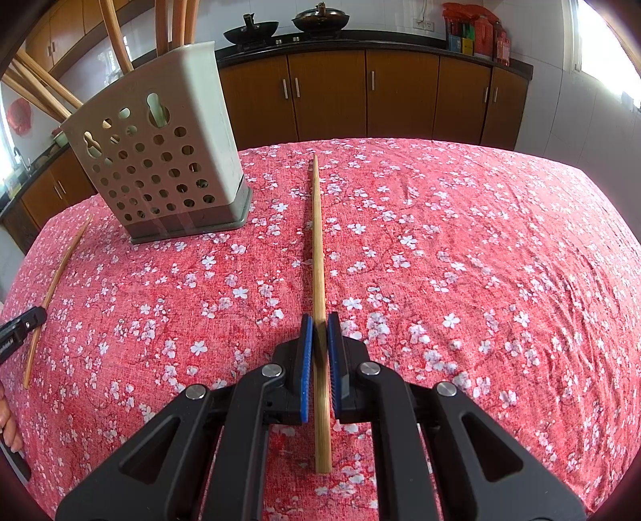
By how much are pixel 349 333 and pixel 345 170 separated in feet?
0.546

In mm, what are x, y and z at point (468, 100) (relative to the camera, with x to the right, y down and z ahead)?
(871, -939, 1028)

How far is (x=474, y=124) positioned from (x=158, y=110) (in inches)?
65.71

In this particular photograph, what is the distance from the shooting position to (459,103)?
1052mm

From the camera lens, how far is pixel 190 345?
4.98 inches

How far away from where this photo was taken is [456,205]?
191mm

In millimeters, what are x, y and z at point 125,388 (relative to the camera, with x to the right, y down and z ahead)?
(-123, 81, 105)

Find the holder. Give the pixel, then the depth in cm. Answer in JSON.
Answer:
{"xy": [160, 152], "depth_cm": 13.0}

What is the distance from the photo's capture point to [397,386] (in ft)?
0.215

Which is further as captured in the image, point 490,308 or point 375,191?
point 375,191

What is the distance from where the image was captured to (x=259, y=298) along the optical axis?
14.5cm

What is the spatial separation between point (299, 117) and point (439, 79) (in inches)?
31.91

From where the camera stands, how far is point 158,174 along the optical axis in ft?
0.470

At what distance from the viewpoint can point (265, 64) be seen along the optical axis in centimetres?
88.1

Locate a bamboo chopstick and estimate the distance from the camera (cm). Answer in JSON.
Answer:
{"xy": [317, 240], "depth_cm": 16.5}

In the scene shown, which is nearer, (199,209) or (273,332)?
(273,332)

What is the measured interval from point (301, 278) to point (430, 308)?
0.079 m

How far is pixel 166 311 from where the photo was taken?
5.60 inches

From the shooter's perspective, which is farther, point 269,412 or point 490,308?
point 490,308
